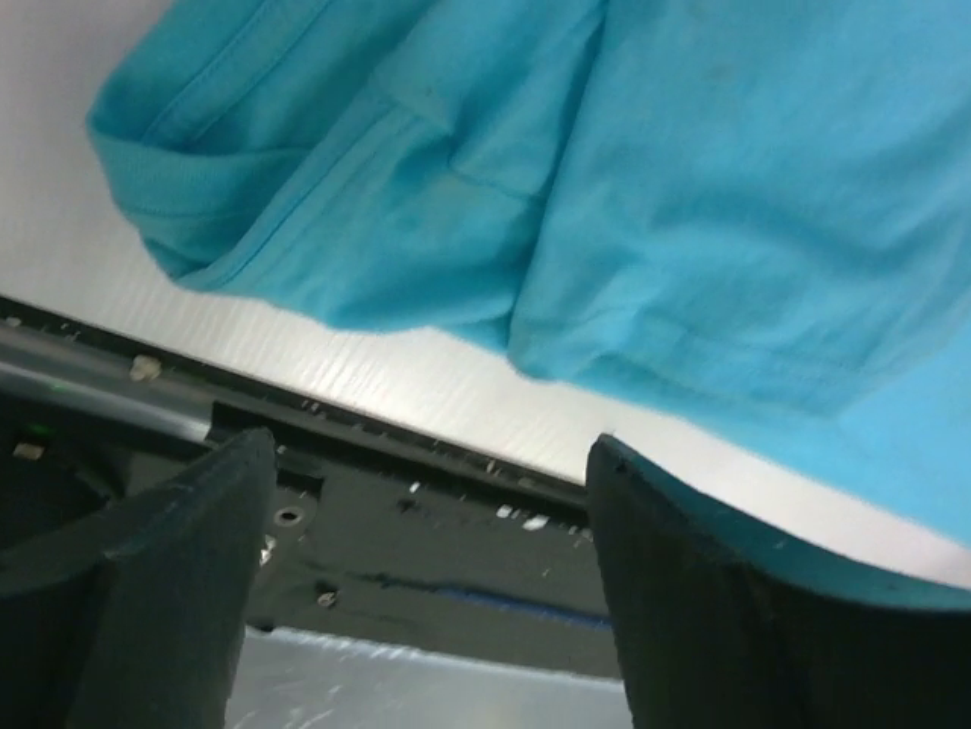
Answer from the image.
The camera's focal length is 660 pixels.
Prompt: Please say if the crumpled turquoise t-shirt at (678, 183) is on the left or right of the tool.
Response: Right, I think.

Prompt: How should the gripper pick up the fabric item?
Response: Pinch a raised fold or a loose edge of the fabric and lift it slowly so it doesn't slip or snag.

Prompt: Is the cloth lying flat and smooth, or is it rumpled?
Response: Rumpled, with loose folds

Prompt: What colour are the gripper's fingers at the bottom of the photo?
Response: The gripper's fingers are black or very dark grey.

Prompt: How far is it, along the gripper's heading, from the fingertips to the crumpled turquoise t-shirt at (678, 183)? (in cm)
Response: That'd be 6.3 cm.

